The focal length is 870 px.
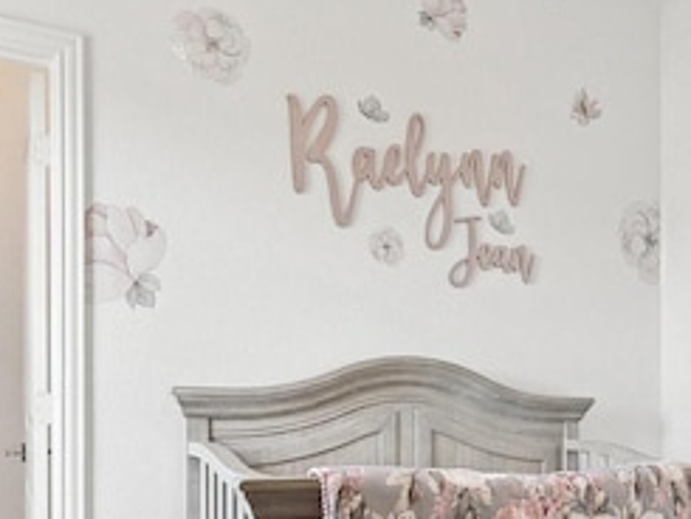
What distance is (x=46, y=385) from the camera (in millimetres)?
2356

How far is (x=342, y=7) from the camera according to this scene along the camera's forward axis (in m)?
2.65

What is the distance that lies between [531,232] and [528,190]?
0.45ft

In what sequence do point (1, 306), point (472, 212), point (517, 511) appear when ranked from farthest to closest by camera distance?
1. point (1, 306)
2. point (472, 212)
3. point (517, 511)

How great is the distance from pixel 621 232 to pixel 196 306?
1484mm

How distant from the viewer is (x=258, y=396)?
230 cm

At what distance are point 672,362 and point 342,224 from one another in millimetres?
1282

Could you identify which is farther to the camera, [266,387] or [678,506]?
[266,387]

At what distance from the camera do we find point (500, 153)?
9.21 feet

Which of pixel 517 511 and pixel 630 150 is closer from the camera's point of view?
pixel 517 511

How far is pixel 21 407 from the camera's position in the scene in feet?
10.8

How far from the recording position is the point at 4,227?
11.1 feet

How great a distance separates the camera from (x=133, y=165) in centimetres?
237

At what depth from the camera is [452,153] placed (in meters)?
2.74

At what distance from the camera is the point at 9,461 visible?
3262mm

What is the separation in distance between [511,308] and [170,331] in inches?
42.2

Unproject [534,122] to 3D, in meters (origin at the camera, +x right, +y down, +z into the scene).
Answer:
(0.63, -0.44, 2.88)

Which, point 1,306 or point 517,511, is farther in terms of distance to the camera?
point 1,306

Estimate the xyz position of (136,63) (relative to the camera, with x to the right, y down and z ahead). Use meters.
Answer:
(-0.51, -0.48, 2.41)

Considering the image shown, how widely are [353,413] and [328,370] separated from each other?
14 cm

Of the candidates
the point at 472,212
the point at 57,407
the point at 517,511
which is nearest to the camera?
the point at 517,511

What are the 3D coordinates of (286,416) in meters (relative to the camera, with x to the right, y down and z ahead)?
(-0.15, 0.42, 2.34)

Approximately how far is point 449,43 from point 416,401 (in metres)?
1.11
